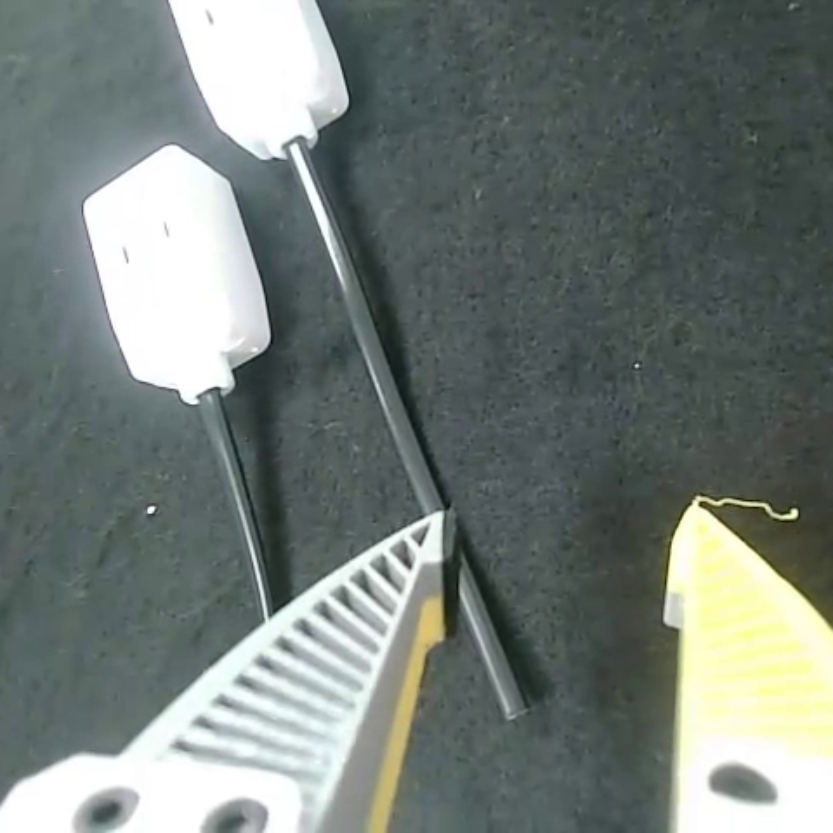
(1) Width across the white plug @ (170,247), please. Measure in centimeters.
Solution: roughly 3.3 cm
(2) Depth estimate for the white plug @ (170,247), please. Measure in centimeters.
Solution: roughly 17.2 cm
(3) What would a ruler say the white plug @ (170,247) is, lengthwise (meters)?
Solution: roughly 0.055 m
